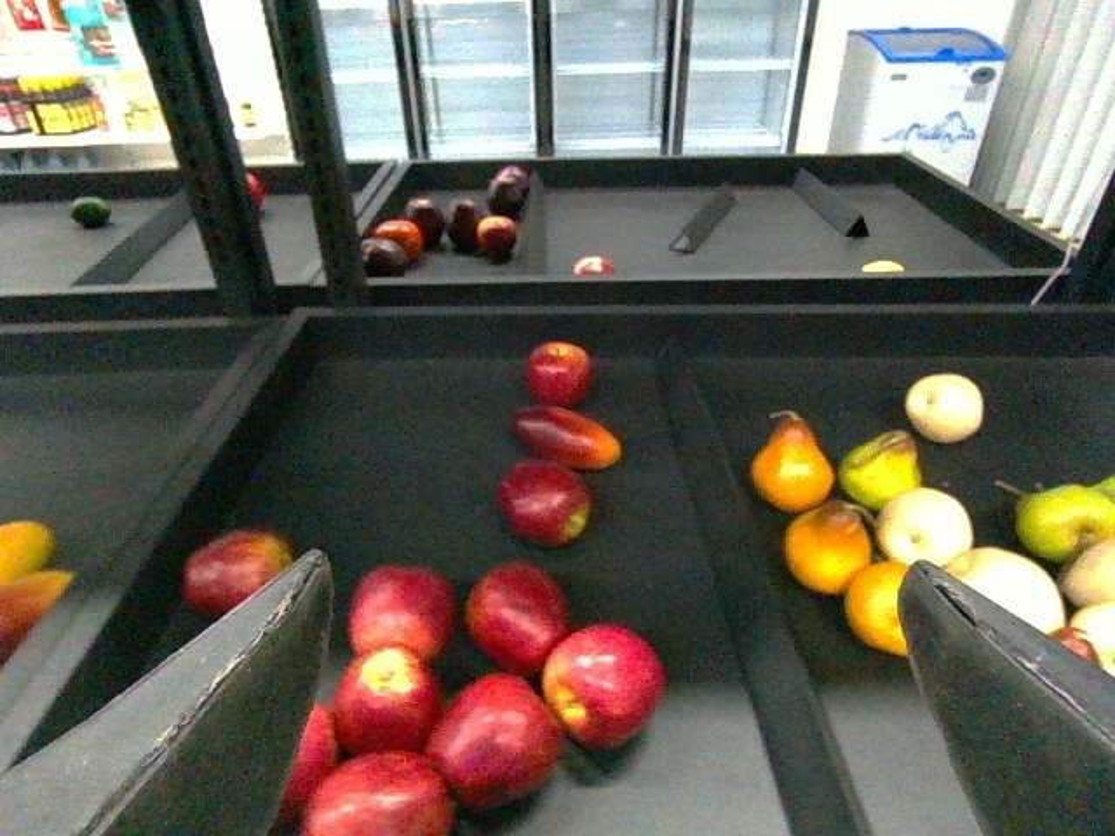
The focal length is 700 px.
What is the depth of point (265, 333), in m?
0.940
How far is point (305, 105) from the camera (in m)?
0.885
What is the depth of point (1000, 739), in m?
0.080
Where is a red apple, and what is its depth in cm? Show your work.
Location: (601, 683)
Edges: (569, 635), (639, 729)
Apparent size = sqrt((639 - 569)^2 + (729 - 635)^2) = 117 px
Actual size: about 8.1 cm
Depth = focal length * actual size / apparent size = 700 * 8.1 / 117 = 48.5 cm
